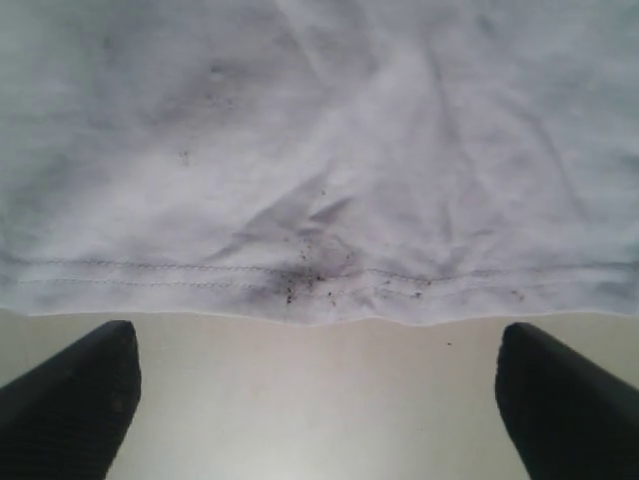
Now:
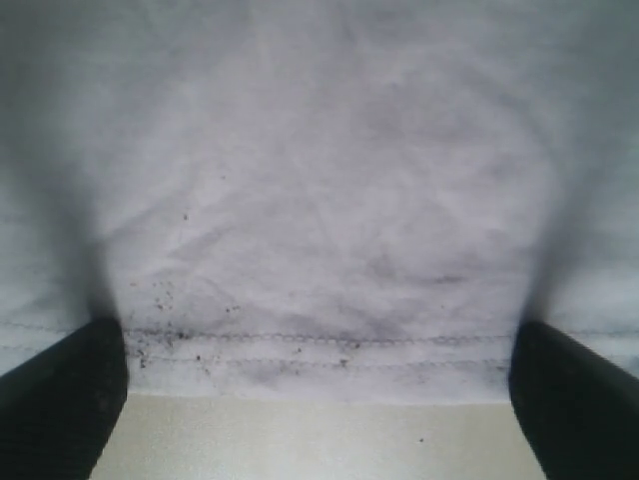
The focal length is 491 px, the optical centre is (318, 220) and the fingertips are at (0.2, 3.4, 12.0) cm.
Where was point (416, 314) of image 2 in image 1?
[463, 257]
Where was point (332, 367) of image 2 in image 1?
[409, 297]
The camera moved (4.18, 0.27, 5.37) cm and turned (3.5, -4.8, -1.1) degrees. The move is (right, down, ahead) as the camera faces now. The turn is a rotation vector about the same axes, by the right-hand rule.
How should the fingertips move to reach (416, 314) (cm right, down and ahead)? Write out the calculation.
Match in image 1: (463, 257)
Lens distortion: small
With the camera's turn undone = (463, 257) rotated by (-3.5, 4.8, 1.1) degrees = (509, 292)
Parallax in x = 509 - 416 = 93 px
Pixels from centre = 509 - 318 = 191 px
Depth = (focal length * move right - pixels from centre * move ahead) / parallax = (491 * 4.18 - 191 * 5.37) / 93 = (2052.38 - 1025.67) / 93 = 1026.71 / 93 = 11.0 cm
Right of the camera = (x - centre x) * depth / focal length = (416 - 318) * 11.0 / 491 = 2.2 cm
Down from the camera = (y - centre y) * depth / focal length = (314 - 220) * 11.0 / 491 = 2.1 cm
From the fingertips = (right, down, depth) - fingertips = (2.2, 2.1, 11.0) - (0.2, 3.4, 12.0) = (2.0, -1.3, -1.0) cm
Between the fingers? maybe
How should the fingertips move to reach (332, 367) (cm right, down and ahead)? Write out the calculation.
Match in image 1: (409, 297)
Lens distortion: small
With the camera's turn undone = (409, 297) rotated by (-3.5, 4.8, 1.1) degrees = (452, 332)
Parallax in x = 452 - 332 = 120 px
Pixels from centre = 452 - 318 = 134 px
Depth = (focal length * move right - pixels from centre * move ahead) / parallax = (491 * 4.18 - 134 * 5.37) / 120 = (2052.38 - 719.58) / 120 = 1332.8 / 120 = 11.1 cm
Right of the camera = (x - centre x) * depth / focal length = (332 - 318) * 11.1 / 491 = 0.3 cm
Down from the camera = (y - centre y) * depth / focal length = (367 - 220) * 11.1 / 491 = 3.3 cm
From the fingertips = (right, down, depth) - fingertips = (0.3, 3.3, 11.1) - (0.2, 3.4, 12.0) = (0.1, -0.1, -0.9) cm
Between the fingers? yes
